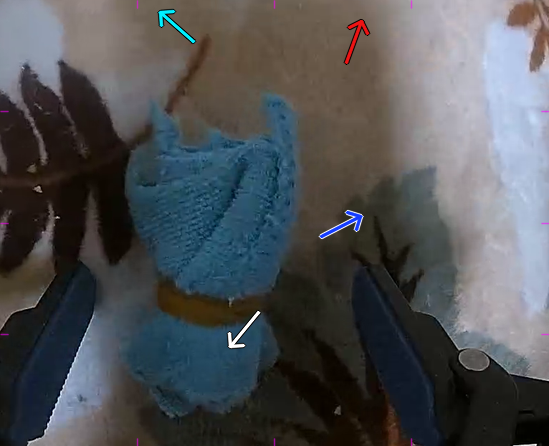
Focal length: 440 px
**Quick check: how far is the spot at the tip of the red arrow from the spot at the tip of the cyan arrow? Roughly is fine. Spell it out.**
seven centimetres

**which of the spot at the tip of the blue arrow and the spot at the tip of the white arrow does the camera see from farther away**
the spot at the tip of the blue arrow

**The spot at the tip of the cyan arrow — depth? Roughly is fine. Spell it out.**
twelve centimetres

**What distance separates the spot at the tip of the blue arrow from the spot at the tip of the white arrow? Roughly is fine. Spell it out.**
six centimetres

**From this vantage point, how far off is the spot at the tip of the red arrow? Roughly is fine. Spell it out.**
fourteen centimetres

